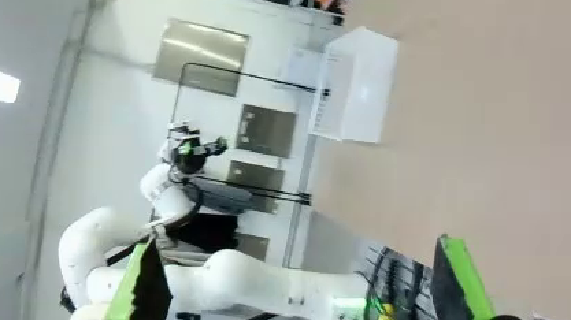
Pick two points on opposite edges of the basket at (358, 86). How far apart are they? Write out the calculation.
Real size: about 19.9 cm
Edge pixels: (344, 140), (367, 29)
Apparent size = sqrt((367 - 344)^2 + (140 - 29)^2) = 113 px
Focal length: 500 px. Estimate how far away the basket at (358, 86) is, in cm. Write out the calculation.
Depth = focal length * real size / apparent size = 500 * 19.9 / 113 = 88.1 cm
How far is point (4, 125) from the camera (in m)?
2.980
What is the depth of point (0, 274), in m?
3.115
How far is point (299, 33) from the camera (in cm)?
457.6
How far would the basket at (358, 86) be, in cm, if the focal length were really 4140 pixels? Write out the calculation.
Depth = focal length * real size / apparent size = 4140 * 19.9 / 113 = 729.1 cm
